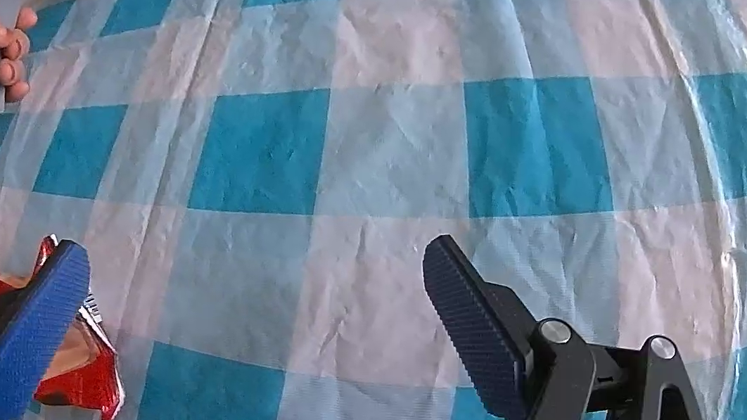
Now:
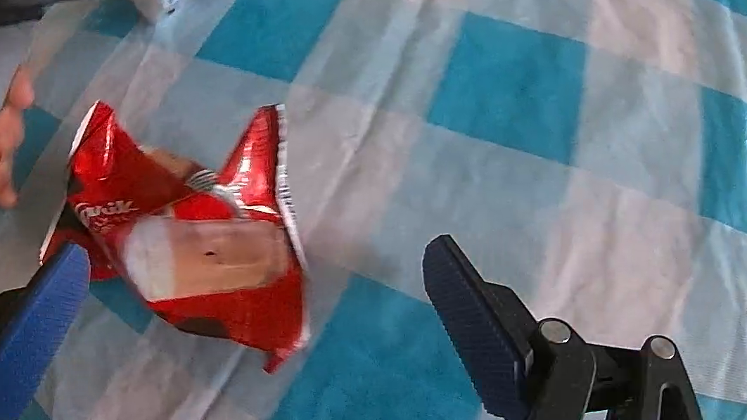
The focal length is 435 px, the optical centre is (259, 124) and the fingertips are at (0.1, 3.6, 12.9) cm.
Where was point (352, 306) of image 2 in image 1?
[158, 366]
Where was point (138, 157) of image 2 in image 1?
[0, 285]
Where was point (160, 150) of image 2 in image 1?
[14, 275]
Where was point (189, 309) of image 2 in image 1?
[47, 388]
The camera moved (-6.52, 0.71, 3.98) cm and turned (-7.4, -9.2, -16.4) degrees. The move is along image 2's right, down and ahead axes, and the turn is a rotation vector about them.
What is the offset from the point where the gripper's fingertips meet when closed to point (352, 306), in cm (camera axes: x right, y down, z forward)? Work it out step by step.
In image 1: (158, 366)
Lens distortion: too large to triangulate
Depth by eye: about 12.2 cm
Right of the camera: about 2.8 cm
Down from the camera: about 5.5 cm
From the fingertips = (right, down, depth) - fingertips = (2.8, 5.5, 12.2) - (0.1, 3.6, 12.9) = (2.7, 1.9, -0.7) cm
Is that point where the fingertips would close? maybe
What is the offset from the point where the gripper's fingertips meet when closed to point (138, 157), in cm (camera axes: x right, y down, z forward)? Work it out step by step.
In image 1: (0, 285)
Lens distortion: too large to triangulate
Depth by eye: about 15.8 cm
Right of the camera = (x - centre x) * depth / focal length = (138 - 259) * 15.8 / 435 = -4.4 cm
Down from the camera = (y - centre y) * depth / focal length = (157 - 124) * 15.8 / 435 = 1.2 cm
From the fingertips = (right, down, depth) - fingertips = (-4.4, 1.2, 15.8) - (0.1, 3.6, 12.9) = (-4.5, -2.4, 2.9) cm
Is that point where the fingertips would close? no
